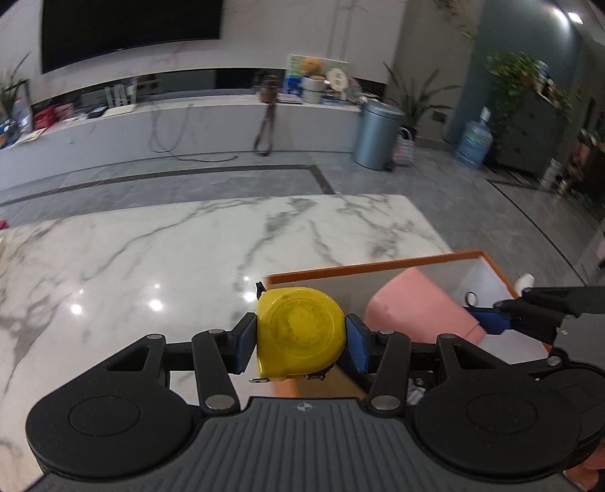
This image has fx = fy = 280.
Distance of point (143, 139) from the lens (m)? about 1.33 meters
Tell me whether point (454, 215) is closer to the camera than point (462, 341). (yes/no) no
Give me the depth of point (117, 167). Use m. about 1.35 meters
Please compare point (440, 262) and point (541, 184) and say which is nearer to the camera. point (440, 262)
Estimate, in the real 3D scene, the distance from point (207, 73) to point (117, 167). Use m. about 0.79 meters
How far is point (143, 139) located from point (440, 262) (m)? about 1.63 meters
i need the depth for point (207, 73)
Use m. about 1.42 meters
